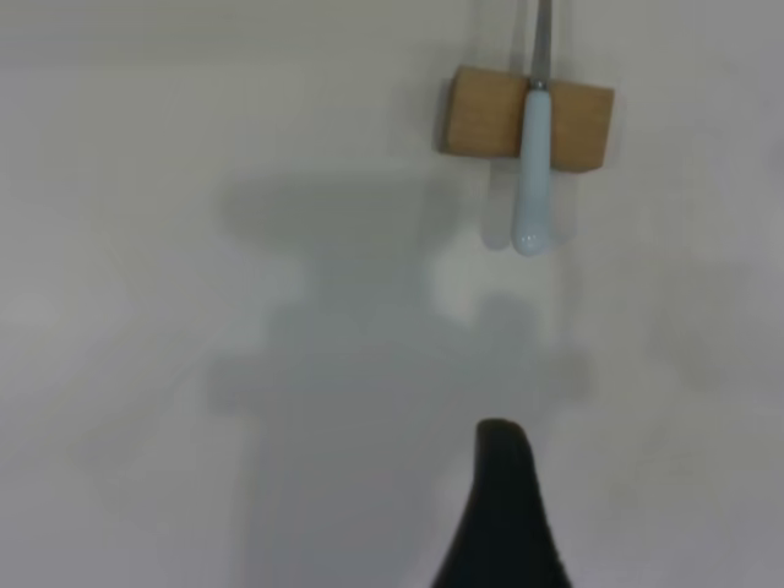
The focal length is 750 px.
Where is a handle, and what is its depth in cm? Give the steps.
Location: (532, 207)
Opposite edges: (531, 91), (531, 255)
Apparent size = 255 − 91 = 164 px
Actual size ≈ 6.3 cm
Depth = focal length × actual size / apparent size = 750 × 6.3 / 164 = 28.8 cm
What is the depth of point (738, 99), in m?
0.323
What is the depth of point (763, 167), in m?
0.324
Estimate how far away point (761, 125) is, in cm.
32.3
